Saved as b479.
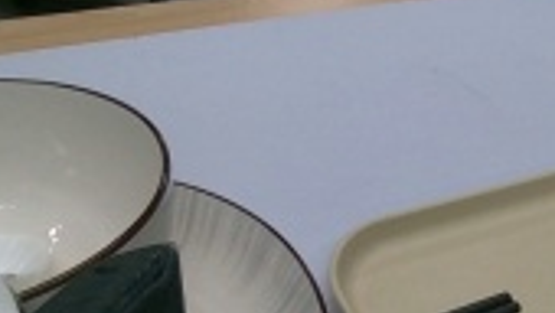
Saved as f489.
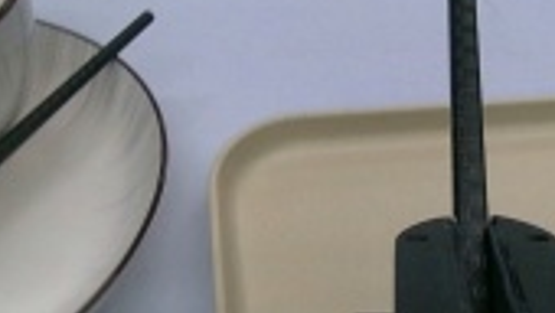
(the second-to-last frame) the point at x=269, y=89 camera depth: 39 cm
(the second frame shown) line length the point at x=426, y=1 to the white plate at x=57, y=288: 22 cm
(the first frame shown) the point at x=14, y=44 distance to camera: 45 cm
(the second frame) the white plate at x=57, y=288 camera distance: 22 cm
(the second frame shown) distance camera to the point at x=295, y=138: 26 cm
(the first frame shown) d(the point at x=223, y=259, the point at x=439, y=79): 20 cm
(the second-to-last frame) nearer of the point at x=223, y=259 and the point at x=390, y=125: The point at x=223, y=259
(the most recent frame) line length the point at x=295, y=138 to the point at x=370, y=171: 3 cm
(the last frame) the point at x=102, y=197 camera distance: 24 cm
